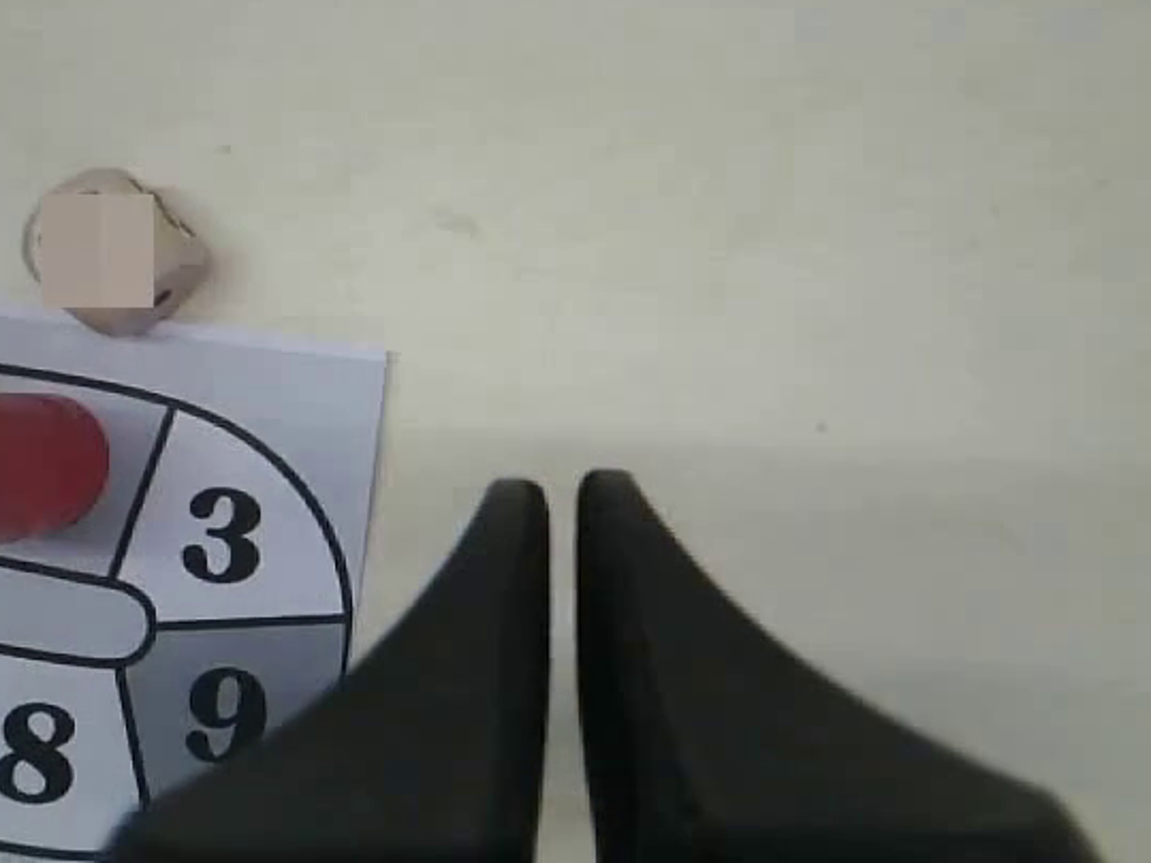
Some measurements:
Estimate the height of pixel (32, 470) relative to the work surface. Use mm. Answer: 38 millimeters
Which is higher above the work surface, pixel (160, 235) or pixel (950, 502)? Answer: pixel (160, 235)
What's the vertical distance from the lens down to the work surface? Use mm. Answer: 260 millimeters
